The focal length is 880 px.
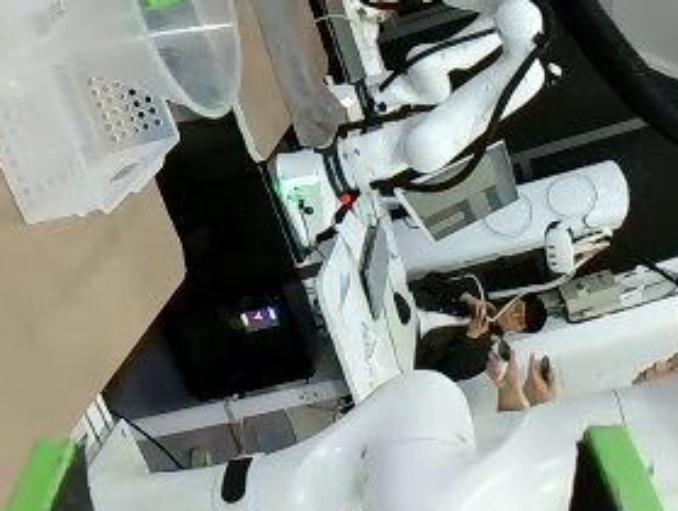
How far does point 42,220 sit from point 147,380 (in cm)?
213.9

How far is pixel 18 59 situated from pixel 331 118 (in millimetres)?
2046

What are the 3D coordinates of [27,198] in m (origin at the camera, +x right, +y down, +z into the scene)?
(-0.244, -0.043, 0.660)

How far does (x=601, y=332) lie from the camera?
14.967 feet

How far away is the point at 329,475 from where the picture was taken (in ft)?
2.654

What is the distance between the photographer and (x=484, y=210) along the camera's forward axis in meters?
2.953

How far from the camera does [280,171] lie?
193.9 centimetres

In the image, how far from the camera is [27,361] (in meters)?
0.619

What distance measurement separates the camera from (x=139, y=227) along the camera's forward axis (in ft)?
2.832

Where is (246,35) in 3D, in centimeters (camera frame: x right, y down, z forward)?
(-21.3, -50.4, 196.9)

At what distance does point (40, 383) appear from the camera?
623 mm

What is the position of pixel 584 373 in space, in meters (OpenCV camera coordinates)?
(1.233, 0.600, 4.288)

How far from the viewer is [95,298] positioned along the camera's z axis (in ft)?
2.429

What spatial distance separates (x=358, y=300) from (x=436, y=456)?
55.53 inches

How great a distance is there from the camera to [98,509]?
838mm
